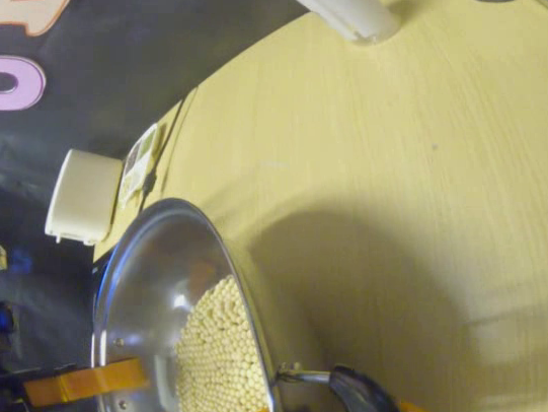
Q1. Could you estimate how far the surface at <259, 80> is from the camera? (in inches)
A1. 16.9 inches

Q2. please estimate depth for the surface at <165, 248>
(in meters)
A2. 0.274 meters

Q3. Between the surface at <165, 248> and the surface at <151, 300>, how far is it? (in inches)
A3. 2.8 inches

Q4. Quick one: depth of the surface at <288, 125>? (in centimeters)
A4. 34.1 centimeters

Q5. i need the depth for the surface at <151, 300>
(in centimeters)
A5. 29.6 centimeters

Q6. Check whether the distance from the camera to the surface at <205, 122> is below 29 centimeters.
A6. no

